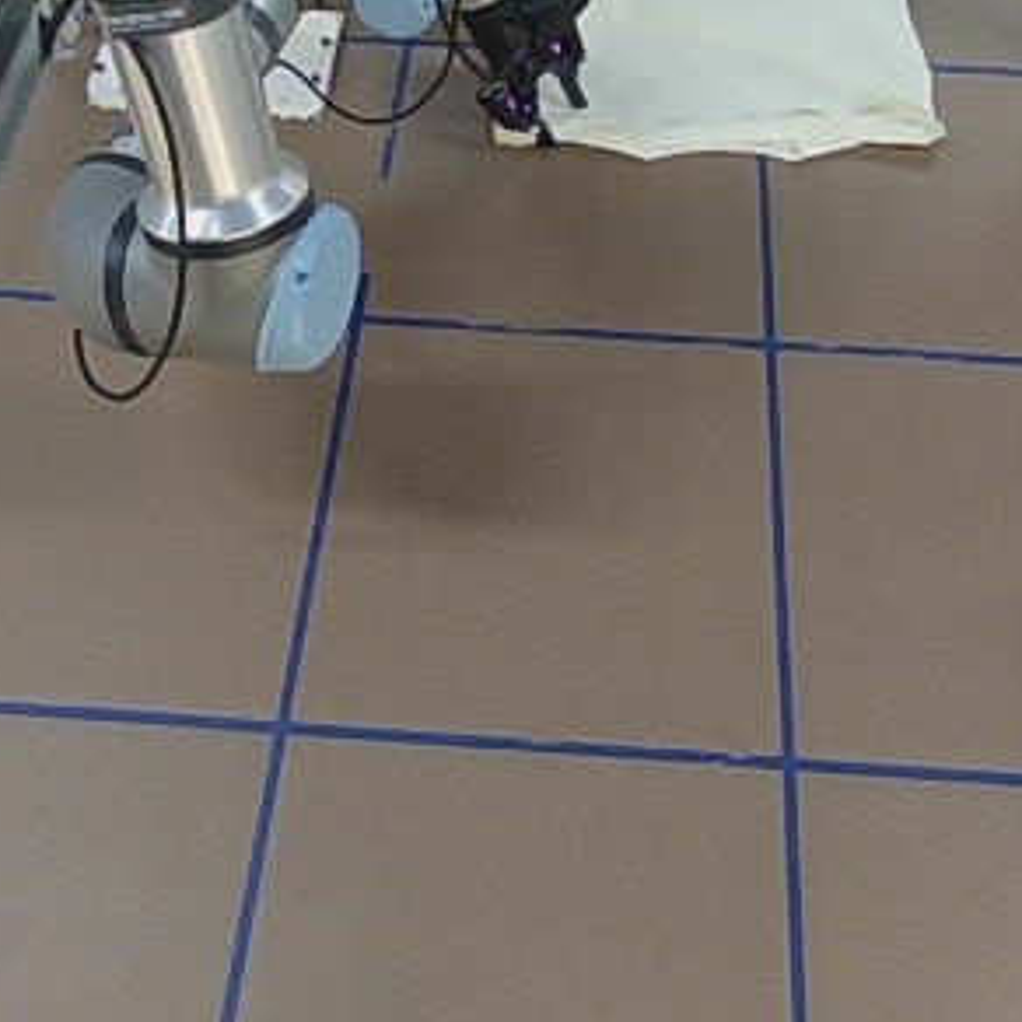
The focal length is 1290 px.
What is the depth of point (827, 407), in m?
1.193
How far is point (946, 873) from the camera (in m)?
0.957
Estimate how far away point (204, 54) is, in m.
0.763
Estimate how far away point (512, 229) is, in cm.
131.7
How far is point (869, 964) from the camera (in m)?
0.923
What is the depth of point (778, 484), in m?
1.147
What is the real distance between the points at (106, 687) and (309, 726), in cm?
16.8
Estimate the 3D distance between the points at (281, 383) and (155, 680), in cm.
29.9
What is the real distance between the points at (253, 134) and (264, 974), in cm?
58.8
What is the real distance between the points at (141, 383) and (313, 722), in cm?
37.8
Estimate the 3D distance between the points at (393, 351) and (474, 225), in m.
0.173
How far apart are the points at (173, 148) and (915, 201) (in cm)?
83.7
